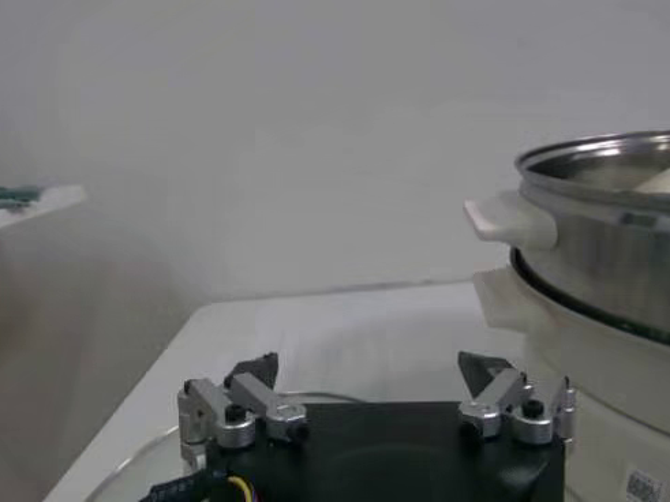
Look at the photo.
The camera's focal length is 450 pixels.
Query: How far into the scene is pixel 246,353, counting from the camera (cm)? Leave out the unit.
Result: 54.5
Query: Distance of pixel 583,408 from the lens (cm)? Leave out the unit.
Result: 26.6
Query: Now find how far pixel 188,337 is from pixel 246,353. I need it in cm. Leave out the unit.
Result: 10.7
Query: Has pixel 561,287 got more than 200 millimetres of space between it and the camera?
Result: Yes.
